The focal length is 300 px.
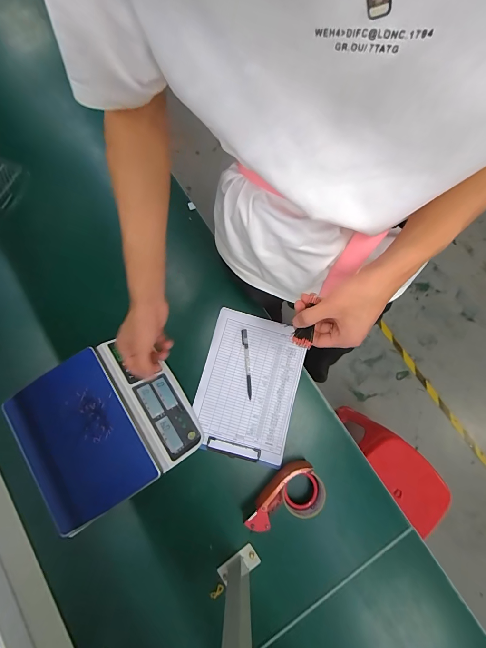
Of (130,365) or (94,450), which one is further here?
(94,450)

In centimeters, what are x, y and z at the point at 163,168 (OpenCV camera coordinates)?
(-10.9, -21.4, 40.8)

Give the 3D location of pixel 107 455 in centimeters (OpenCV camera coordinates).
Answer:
(-24.2, 23.3, 52.6)

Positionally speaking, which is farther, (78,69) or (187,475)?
(187,475)

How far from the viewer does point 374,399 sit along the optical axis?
4.681 ft

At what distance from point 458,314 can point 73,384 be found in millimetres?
1800

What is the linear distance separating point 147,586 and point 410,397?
1371 millimetres

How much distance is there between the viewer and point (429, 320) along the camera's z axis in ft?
5.300

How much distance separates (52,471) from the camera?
0.506m

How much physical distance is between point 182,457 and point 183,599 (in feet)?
0.947

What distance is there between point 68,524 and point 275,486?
14.40 inches

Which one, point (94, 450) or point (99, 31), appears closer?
point (99, 31)

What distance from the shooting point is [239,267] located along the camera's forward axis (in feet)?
1.731

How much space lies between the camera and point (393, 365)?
4.913ft

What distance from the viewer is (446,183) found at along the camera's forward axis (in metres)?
0.283

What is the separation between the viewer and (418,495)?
2.995 ft

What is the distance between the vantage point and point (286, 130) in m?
0.284

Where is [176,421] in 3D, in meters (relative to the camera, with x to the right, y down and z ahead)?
(-0.133, 0.196, 0.593)

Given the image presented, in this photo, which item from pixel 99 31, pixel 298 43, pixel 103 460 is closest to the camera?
pixel 298 43

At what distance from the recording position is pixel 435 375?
154.5 cm

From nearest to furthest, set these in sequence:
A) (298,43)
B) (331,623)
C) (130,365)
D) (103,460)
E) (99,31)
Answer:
1. (298,43)
2. (99,31)
3. (130,365)
4. (103,460)
5. (331,623)

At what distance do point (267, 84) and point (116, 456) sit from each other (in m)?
0.574

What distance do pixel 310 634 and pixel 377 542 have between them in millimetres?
230
